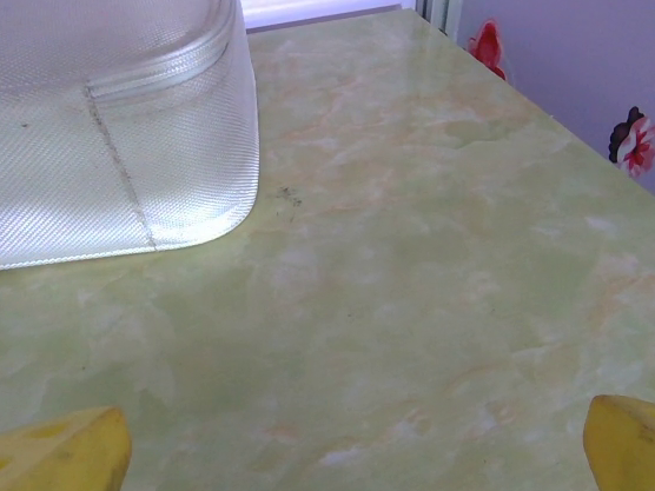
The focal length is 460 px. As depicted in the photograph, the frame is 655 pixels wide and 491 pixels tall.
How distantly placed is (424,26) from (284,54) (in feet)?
0.431

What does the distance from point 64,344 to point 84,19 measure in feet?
0.444

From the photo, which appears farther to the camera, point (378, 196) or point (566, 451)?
point (378, 196)

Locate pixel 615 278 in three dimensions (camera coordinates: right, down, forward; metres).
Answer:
(0.132, 0.015, 0.204)

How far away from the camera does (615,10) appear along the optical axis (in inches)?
11.44

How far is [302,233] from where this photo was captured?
23.2 cm

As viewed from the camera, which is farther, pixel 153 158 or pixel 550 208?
pixel 550 208

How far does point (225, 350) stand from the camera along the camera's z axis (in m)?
0.188

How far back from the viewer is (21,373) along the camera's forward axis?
0.608 ft

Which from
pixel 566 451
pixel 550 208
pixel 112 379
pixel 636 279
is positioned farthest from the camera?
pixel 550 208

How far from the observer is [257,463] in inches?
6.20

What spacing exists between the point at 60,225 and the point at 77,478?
152mm

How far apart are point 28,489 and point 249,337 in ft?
0.404

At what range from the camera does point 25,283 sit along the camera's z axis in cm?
21.8

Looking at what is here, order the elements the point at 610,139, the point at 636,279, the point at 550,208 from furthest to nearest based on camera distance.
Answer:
1. the point at 610,139
2. the point at 550,208
3. the point at 636,279

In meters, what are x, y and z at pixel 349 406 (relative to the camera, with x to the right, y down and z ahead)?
(0.008, 0.060, 0.169)

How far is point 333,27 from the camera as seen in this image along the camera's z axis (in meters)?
0.406

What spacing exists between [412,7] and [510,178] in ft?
0.946

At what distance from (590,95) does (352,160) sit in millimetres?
196

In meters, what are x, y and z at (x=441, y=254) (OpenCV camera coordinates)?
(0.055, 0.005, 0.219)

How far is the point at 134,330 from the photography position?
197mm

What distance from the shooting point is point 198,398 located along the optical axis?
6.88 inches
